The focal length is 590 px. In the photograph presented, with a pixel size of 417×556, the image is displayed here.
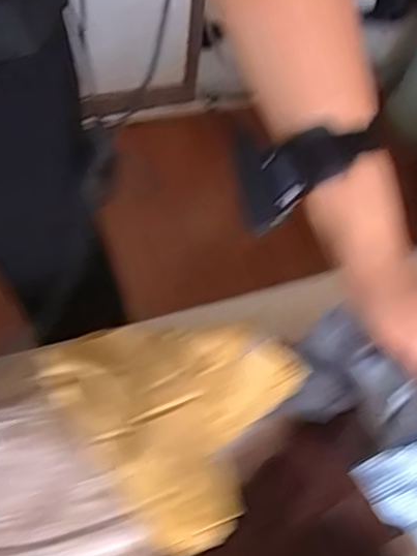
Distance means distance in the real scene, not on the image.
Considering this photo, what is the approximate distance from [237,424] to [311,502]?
0.302ft

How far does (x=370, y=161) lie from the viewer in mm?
375

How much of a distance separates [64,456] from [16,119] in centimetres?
30.2

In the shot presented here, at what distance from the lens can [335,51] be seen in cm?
37.8

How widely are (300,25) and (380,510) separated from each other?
1.076 feet

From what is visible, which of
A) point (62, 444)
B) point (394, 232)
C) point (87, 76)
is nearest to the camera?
point (394, 232)

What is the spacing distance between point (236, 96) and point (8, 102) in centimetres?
113.9

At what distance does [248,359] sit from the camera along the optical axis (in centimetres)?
52.8

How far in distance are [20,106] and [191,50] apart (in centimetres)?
98.5

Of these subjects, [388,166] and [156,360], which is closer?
[388,166]

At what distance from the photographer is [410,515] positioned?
391mm

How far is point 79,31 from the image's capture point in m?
0.57

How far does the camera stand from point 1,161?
1.776 feet

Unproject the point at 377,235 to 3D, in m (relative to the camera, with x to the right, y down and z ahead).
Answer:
(0.107, -0.027, 0.377)

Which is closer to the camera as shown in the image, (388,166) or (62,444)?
(388,166)

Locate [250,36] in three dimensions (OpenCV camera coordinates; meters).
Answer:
(0.028, -0.159, 0.399)

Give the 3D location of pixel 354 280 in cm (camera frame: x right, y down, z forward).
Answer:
(9.6, 0.2, 39.1)

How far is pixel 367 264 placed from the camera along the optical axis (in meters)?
0.38

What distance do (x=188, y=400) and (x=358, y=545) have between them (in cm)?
18.6

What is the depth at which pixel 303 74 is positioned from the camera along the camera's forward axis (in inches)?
15.16

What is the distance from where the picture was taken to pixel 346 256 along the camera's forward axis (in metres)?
0.40

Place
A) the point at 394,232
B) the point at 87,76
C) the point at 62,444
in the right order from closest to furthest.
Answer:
the point at 394,232 < the point at 62,444 < the point at 87,76

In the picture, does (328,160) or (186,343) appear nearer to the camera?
(328,160)
